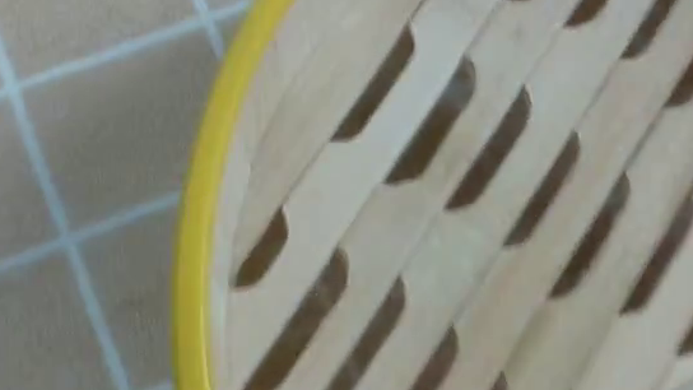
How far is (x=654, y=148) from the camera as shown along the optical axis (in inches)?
9.78

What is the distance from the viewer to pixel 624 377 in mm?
227

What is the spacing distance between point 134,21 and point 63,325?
7.8cm

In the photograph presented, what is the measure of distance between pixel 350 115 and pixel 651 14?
0.074m

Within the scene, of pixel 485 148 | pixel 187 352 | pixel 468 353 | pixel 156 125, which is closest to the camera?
pixel 187 352

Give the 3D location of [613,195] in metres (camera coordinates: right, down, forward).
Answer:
(0.058, 0.000, 0.246)

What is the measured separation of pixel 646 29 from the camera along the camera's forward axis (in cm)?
26.3

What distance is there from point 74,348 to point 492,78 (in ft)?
0.364

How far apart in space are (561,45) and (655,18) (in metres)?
0.025

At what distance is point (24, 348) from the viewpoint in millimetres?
261

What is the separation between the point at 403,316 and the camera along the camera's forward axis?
23.3 centimetres

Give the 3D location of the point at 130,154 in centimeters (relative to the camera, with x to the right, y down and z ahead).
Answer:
(-5.1, -0.9, 27.8)

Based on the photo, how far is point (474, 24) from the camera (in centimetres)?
25.9

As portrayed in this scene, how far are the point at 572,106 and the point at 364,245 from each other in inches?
2.21

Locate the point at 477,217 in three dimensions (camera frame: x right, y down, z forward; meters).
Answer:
(0.028, 0.005, 0.242)

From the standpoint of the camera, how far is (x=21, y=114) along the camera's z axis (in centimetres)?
28.2

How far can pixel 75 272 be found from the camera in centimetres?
26.7

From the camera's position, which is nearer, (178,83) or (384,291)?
(384,291)

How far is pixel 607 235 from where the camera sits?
242 millimetres

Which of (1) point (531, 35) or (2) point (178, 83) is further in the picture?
(2) point (178, 83)

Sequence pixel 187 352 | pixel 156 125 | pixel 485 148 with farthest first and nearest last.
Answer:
pixel 156 125, pixel 485 148, pixel 187 352

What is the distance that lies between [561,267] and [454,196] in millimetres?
28
